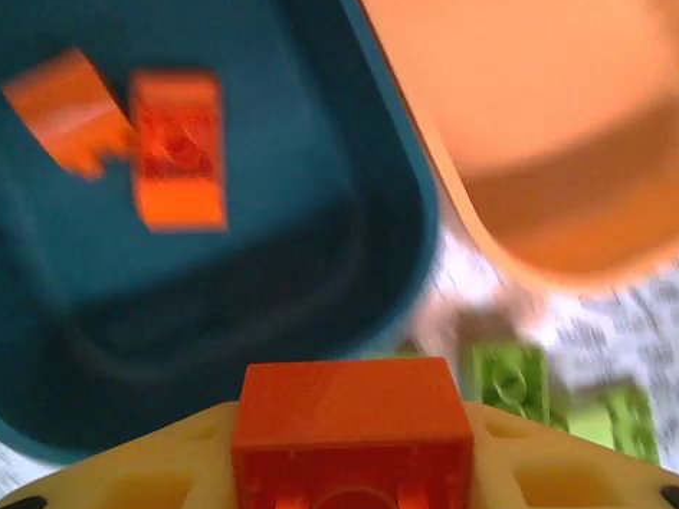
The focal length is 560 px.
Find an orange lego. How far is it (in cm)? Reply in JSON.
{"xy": [354, 479], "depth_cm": 7.3}
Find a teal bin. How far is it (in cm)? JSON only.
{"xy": [85, 331], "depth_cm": 23.2}
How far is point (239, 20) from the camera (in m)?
0.243
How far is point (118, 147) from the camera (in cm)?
22.6
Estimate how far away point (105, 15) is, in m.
0.235
